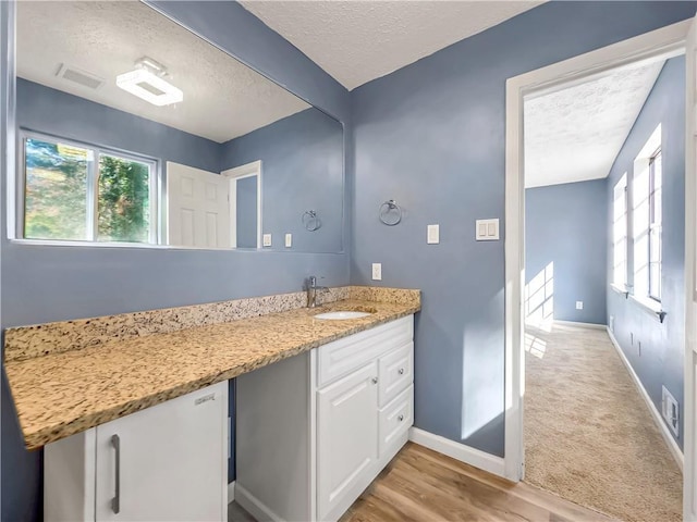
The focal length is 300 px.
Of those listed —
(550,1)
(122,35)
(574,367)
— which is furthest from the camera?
(574,367)

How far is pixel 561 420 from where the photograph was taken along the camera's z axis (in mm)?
2111

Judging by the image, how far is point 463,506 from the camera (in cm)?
139

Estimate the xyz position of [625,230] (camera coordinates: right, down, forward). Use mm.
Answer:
(3488, -391, 3719)

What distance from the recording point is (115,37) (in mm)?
1095

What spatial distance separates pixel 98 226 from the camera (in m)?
1.05

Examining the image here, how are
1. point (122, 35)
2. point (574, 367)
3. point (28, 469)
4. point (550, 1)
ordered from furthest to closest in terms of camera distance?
1. point (574, 367)
2. point (550, 1)
3. point (122, 35)
4. point (28, 469)

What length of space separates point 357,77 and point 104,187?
1750mm

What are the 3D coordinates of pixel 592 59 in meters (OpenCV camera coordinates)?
(1.13, -0.94, 1.37)

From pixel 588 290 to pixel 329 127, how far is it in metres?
5.33

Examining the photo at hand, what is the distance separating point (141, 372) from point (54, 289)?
481mm

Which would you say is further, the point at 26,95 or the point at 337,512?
the point at 337,512

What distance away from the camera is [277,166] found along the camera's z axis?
1.75m

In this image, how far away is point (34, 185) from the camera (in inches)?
37.0

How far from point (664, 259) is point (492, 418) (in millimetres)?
1642

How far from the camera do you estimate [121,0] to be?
3.60 ft

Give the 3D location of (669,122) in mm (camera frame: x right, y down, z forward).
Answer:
(2124, -920, 1957)

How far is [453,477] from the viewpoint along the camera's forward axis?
1.58 meters

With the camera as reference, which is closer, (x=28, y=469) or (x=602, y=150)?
(x=28, y=469)

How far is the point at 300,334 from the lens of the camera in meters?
1.18

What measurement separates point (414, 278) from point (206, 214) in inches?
50.0

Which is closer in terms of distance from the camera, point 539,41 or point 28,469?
point 28,469

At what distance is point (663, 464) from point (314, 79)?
3080 mm
